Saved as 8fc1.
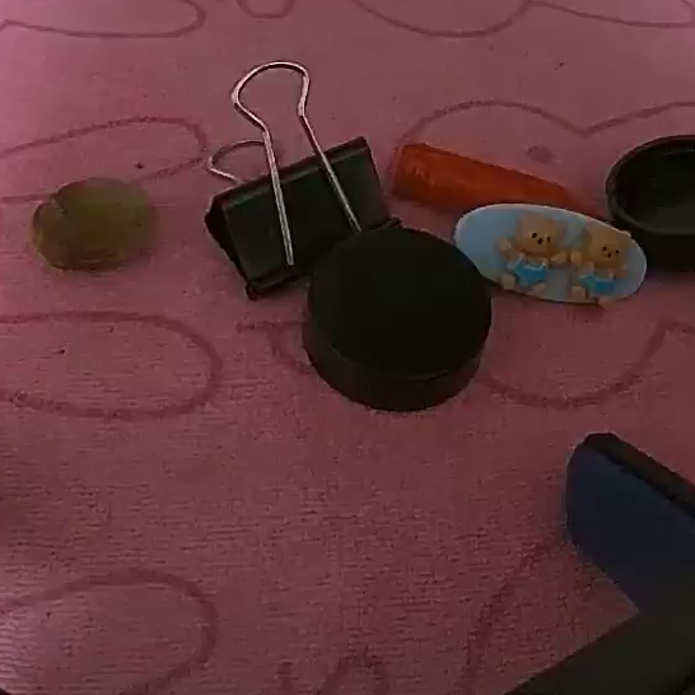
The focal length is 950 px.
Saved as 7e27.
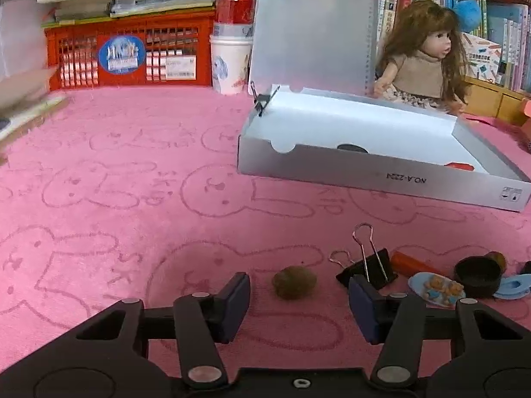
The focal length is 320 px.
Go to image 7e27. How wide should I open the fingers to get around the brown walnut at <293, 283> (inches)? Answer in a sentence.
The width across the brown walnut at <293, 283> works out to 1.0 inches.

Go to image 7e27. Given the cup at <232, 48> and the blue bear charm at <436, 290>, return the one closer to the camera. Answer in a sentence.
Between the cup at <232, 48> and the blue bear charm at <436, 290>, the one that comes first in depth is the blue bear charm.

